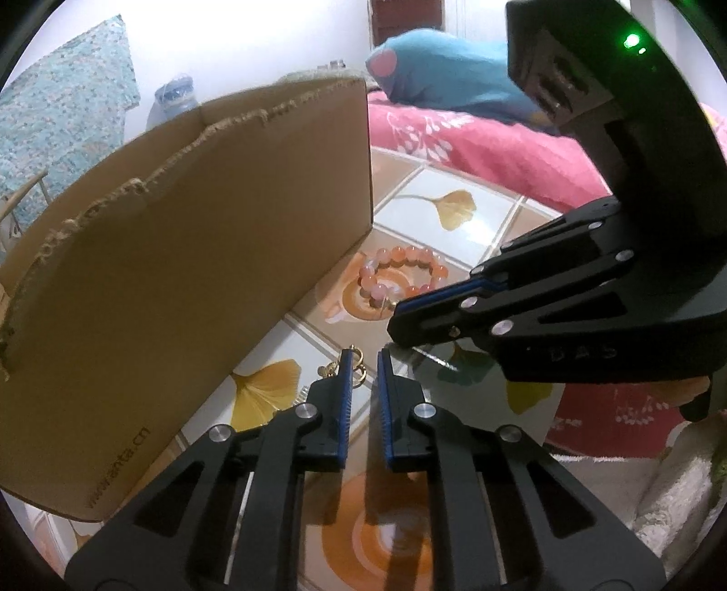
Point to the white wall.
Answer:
(236,41)

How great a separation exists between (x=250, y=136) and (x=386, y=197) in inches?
6.01

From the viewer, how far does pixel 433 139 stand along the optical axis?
0.31 meters

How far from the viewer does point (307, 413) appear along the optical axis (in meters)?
0.08

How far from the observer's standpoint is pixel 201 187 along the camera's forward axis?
0.08 meters

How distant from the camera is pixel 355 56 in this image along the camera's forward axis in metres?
2.04

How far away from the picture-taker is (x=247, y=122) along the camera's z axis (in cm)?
8.5

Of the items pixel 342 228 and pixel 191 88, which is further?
pixel 191 88

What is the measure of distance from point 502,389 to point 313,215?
133 millimetres

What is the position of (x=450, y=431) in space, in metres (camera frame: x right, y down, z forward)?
(0.023, 0.039, 0.068)

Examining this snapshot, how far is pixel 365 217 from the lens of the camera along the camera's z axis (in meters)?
0.20

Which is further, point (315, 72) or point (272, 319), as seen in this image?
point (315, 72)

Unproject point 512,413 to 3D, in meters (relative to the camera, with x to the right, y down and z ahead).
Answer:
(0.068, 0.058, 0.109)

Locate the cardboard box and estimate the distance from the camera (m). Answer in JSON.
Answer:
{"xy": [181, 282], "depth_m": 0.090}

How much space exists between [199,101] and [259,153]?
1.96 metres

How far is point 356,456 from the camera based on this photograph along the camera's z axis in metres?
0.10

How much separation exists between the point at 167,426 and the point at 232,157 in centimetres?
12.8

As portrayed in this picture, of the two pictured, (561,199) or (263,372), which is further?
(561,199)

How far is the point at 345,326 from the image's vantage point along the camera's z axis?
151mm
